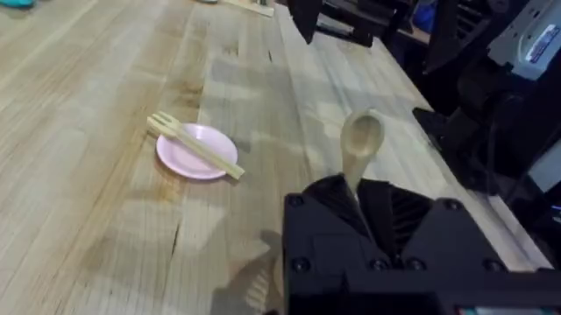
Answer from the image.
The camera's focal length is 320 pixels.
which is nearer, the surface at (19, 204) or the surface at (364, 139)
the surface at (364, 139)
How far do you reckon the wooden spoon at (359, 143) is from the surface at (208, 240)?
approximately 5.7 inches
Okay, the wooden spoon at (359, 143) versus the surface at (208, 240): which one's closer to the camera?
the wooden spoon at (359, 143)
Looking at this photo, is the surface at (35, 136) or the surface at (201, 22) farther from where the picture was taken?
the surface at (201, 22)
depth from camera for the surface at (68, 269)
approximately 8.3 inches
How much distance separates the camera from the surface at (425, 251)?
approximately 4.4 inches
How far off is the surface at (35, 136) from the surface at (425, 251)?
approximately 12.5 inches
